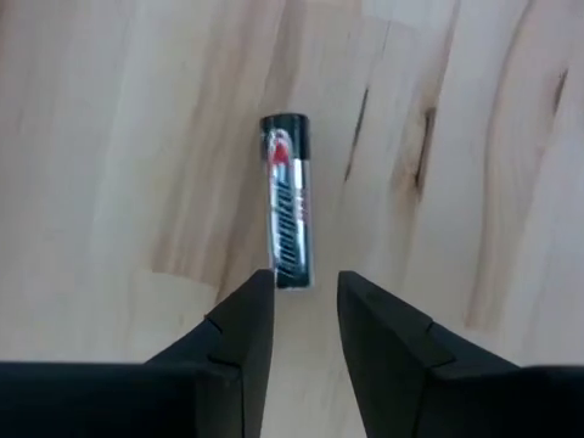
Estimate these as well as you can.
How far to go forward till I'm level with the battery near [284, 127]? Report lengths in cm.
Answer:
1.7 centimetres
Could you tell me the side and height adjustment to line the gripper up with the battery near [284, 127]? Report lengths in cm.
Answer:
left: 0.7 centimetres and up: 4.3 centimetres
